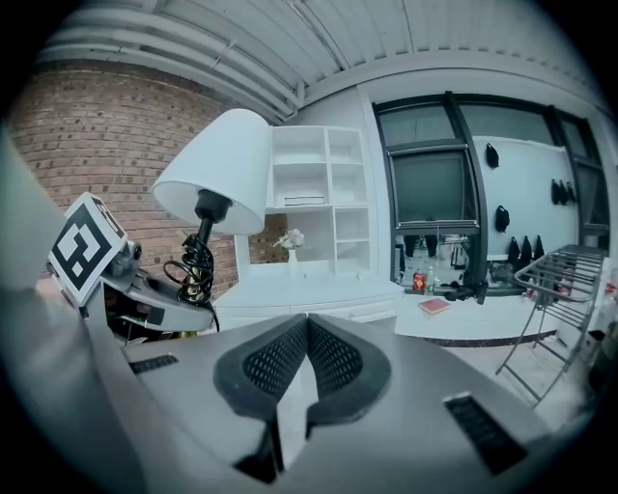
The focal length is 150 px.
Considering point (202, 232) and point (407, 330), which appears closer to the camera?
point (202, 232)

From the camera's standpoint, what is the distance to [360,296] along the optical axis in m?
0.688

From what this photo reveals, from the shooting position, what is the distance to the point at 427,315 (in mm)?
899

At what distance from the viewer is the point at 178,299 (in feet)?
0.430

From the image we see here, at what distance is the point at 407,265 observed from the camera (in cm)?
138.9

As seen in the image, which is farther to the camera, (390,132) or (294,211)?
(390,132)

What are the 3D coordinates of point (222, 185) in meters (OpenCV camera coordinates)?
(-0.088, -0.059, 0.128)

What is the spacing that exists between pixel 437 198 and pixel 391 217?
1.746ft

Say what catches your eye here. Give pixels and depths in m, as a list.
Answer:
- lamp (216, 174): 0.124 m

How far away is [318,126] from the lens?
92.5 cm

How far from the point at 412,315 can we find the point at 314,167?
1.382 m

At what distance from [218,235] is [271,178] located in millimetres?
618

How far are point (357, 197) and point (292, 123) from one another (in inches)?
51.14

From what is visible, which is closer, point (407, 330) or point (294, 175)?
point (407, 330)

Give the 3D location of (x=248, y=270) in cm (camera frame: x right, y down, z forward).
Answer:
(-50.5, 21.6, 113.5)

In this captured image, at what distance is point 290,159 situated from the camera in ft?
3.815

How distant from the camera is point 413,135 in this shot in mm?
1164

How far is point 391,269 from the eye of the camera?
4.431 feet
